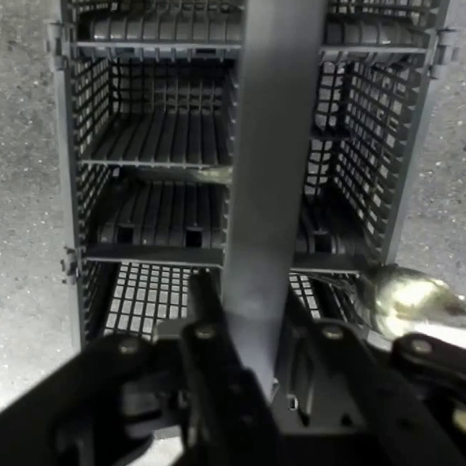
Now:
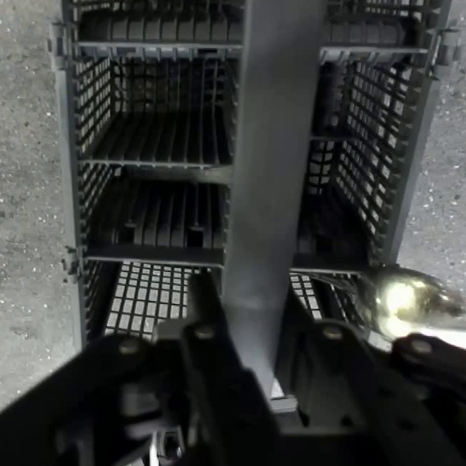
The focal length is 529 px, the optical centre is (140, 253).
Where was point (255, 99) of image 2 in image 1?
moved
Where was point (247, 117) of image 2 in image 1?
moved
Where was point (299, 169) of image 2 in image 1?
moved
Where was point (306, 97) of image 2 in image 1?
moved
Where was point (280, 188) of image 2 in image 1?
moved
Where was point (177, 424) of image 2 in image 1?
on the gripper
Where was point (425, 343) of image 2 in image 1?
on the gripper
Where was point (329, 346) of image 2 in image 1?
on the gripper
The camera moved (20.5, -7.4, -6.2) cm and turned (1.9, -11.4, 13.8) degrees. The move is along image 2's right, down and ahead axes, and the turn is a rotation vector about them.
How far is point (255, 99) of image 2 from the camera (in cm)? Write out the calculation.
In image 1: it moved, so can't triangulate
Depth: about 12.0 cm
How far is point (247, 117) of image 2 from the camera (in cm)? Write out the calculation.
In image 1: it moved, so can't triangulate
Depth: about 12.2 cm
